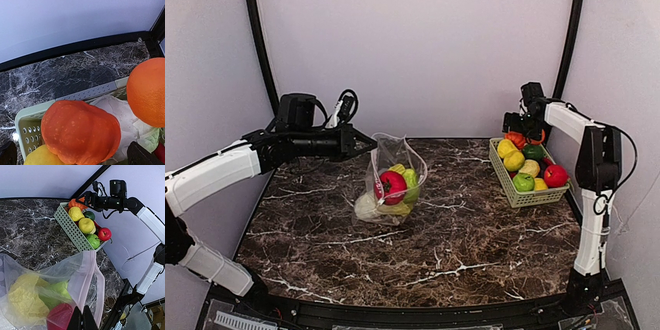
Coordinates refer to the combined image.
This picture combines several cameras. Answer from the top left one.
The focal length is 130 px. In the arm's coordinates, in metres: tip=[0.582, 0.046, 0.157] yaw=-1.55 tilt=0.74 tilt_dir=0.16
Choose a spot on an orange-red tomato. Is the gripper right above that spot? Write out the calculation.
Orange-red tomato: at (81, 132)
Spot straight below the gripper: (72, 150)
Gap right in the picture ~ 0.006 m
Gap up in the picture ~ 0.015 m
Picture right, in the arm's axes = (cos(yaw), sin(yaw)) = (cos(-1.55), sin(-1.55)) = (0.021, -1.000)
Picture up, in the arm's axes = (-sin(yaw), cos(yaw)) = (1.000, 0.021)
Move = gap right * picture right + gap up * picture up = 0.006 * (0.021, -1.000) + 0.015 * (1.000, 0.021) = (0.015, -0.006) m
New position = tip + move = (0.582, 0.046) + (0.015, -0.006) = (0.597, 0.040) m
Distance to move = sqrt(0.015**2 + (-0.006)**2) = 0.016 m
Lined up (within 0.02 m)? 0.016 < 0.02, so yes
